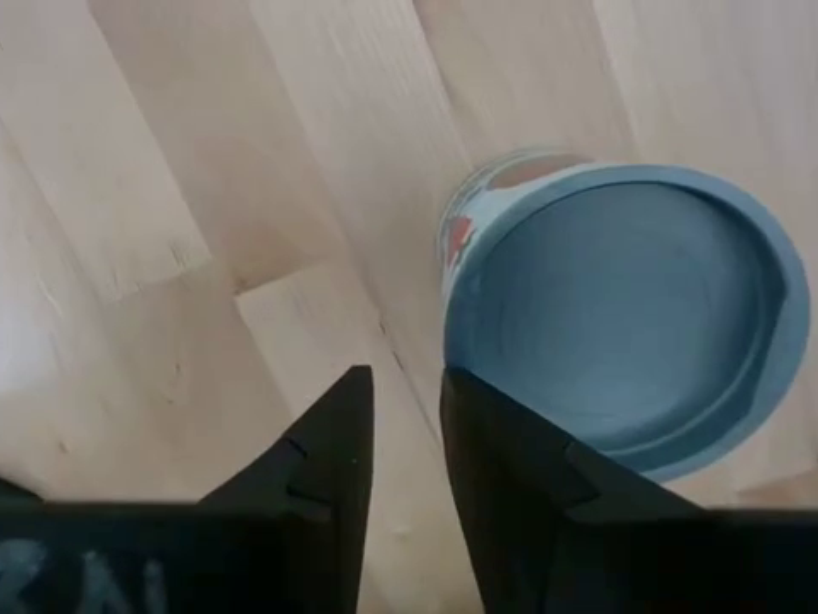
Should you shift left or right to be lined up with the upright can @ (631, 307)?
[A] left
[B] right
[B] right
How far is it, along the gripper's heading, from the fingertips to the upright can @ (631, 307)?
0.4 inches
